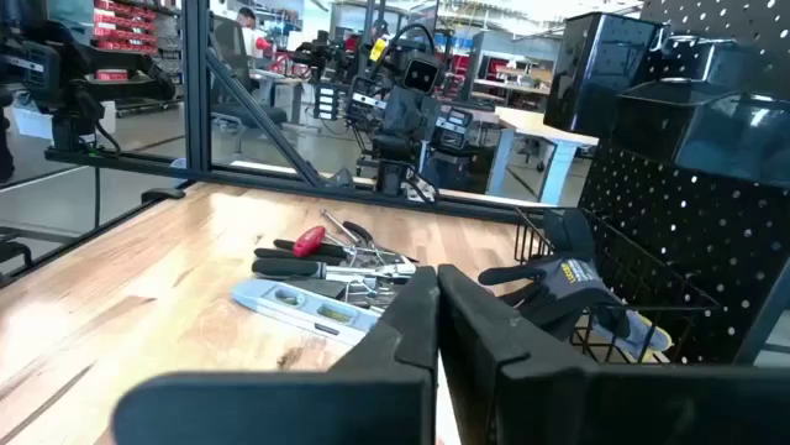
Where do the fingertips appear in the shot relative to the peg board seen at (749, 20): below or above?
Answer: Below
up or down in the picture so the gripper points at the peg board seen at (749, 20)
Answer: Up
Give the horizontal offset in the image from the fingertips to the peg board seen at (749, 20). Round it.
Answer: Right 30 cm
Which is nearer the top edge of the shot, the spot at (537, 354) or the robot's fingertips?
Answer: The robot's fingertips
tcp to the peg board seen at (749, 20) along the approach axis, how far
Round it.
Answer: About 29 cm
